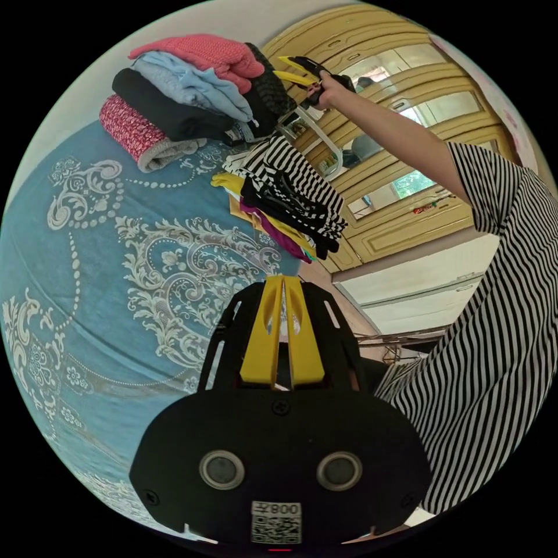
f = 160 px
how far away is the surface at x=357, y=249 from the camera in this shot
Measure in centimeters.
127.2 centimetres.
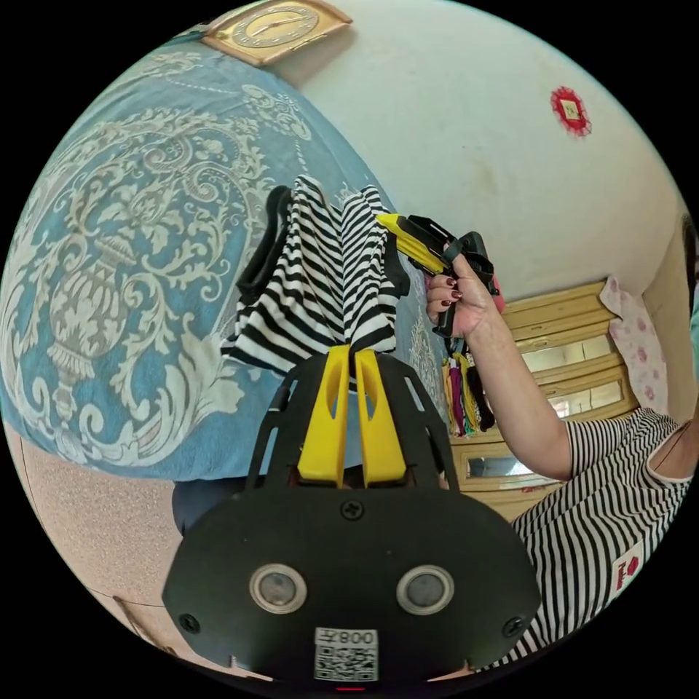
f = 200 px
how far away is the surface at x=239, y=194 from the camera in this shot
Measure in centimeters.
16.7 centimetres.
